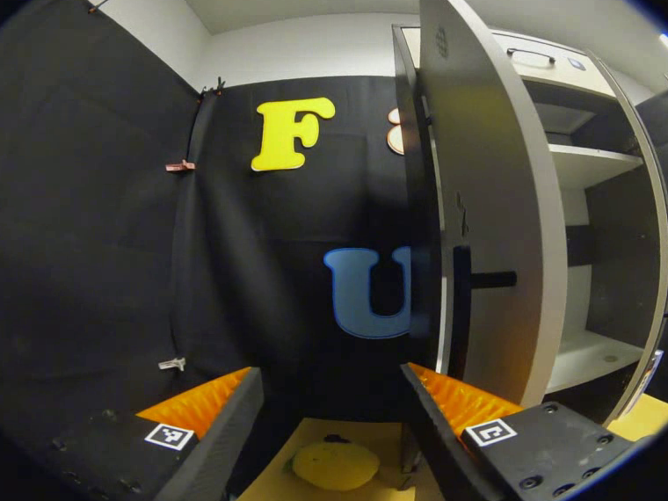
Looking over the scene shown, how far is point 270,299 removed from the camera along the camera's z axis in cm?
85.7

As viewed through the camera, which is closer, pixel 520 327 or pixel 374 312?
pixel 520 327

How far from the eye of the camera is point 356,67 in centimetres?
96.8

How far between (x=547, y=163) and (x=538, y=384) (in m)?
0.129

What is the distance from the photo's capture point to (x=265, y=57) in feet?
3.453

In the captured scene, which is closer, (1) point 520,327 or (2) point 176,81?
(1) point 520,327

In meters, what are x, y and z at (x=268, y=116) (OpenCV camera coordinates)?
(-0.235, -0.547, 0.888)

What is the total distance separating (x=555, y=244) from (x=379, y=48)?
136.7cm

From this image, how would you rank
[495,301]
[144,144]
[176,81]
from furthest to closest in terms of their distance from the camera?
[176,81] > [144,144] > [495,301]

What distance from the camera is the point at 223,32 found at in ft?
3.851

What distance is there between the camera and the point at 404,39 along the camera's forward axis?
1.209 feet

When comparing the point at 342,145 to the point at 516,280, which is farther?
the point at 342,145

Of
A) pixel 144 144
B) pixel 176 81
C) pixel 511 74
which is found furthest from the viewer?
pixel 176 81

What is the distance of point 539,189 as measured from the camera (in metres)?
0.106

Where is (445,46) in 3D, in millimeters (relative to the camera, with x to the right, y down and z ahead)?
(111, -222, 186)

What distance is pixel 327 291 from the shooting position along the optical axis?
85.6cm

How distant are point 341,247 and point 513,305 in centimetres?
72.7

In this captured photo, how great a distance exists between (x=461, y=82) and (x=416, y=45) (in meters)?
0.319

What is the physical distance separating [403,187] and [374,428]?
0.900 metres

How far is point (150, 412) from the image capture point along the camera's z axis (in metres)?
0.077

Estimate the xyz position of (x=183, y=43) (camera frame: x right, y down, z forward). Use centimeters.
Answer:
(-82.9, -129.0, 96.7)

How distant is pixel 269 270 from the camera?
0.861 metres

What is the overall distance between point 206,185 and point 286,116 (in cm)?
39.6
